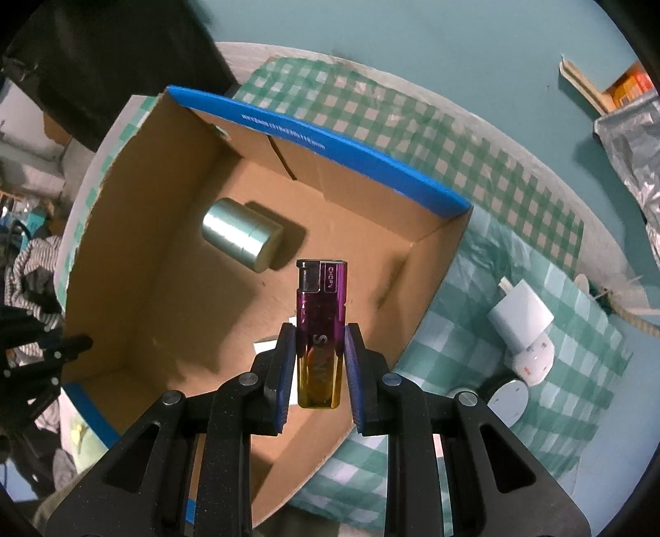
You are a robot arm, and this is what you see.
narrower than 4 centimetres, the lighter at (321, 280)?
yes
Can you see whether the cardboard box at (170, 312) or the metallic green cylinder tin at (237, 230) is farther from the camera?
the cardboard box
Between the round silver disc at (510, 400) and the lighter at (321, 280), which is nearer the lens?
the lighter
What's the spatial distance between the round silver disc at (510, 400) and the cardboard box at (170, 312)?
0.357 metres
